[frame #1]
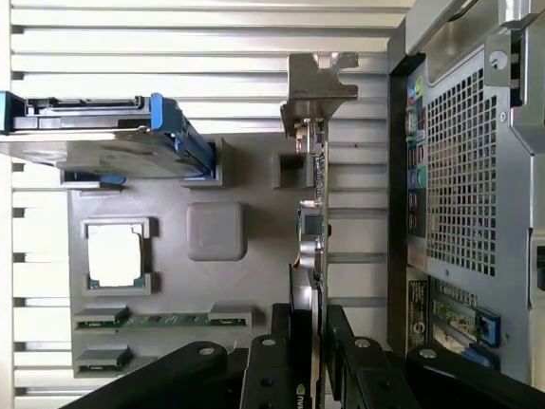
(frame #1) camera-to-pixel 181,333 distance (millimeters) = 316
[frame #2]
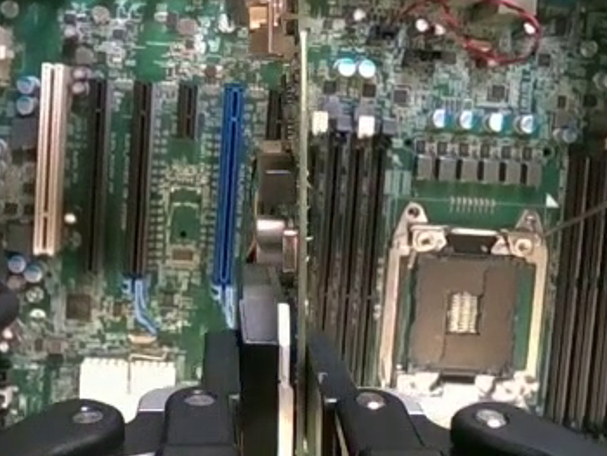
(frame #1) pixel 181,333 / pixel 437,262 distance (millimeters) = 213
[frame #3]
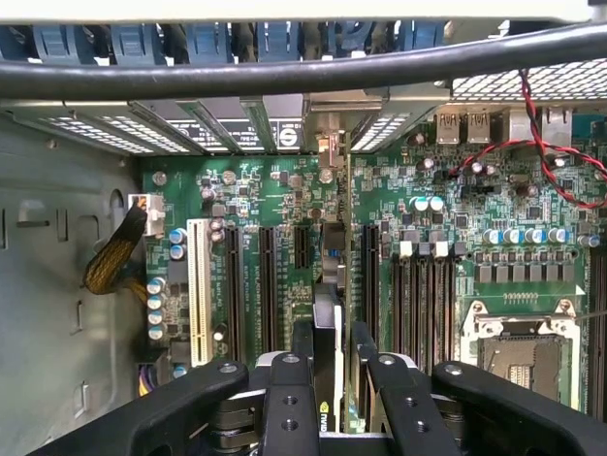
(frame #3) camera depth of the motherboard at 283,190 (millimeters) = 232
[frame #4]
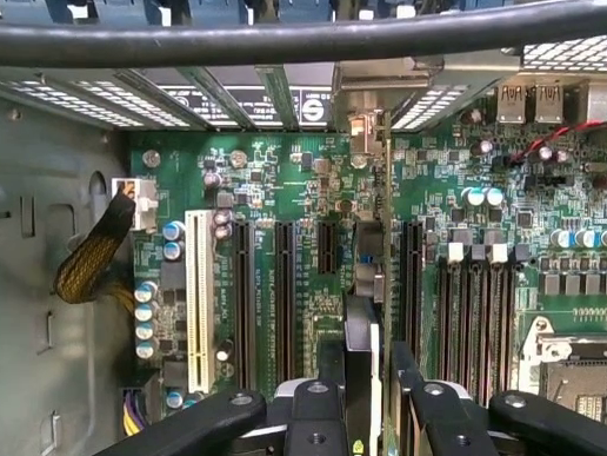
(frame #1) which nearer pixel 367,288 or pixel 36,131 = pixel 36,131
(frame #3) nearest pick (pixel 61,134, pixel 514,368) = pixel 61,134
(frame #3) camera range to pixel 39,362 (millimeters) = 146
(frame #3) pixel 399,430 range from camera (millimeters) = 75
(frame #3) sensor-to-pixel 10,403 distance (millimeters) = 131
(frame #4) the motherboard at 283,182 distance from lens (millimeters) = 228
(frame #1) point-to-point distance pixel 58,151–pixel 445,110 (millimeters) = 232
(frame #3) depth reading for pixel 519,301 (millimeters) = 236
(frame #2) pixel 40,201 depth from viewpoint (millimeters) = 294
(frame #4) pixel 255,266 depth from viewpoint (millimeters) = 230
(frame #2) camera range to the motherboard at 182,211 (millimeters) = 316
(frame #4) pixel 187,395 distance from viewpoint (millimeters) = 229
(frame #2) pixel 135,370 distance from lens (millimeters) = 321
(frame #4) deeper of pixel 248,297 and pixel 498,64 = pixel 248,297
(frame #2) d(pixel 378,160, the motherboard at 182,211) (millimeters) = 94
